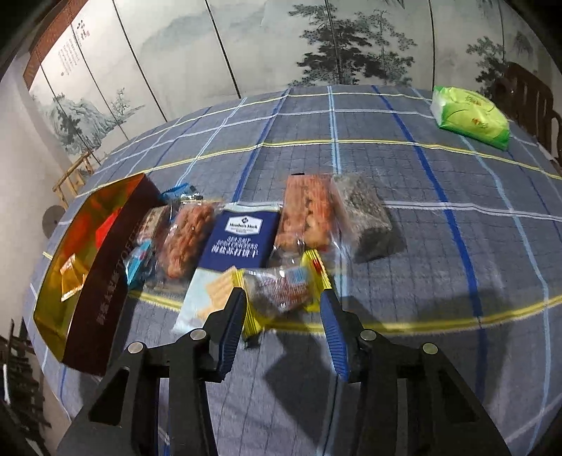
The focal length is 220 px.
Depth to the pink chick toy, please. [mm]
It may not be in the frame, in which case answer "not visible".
not visible
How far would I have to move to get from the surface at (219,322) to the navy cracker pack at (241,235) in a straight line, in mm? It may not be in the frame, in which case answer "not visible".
90
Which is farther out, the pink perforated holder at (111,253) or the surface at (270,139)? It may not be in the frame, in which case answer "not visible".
not visible
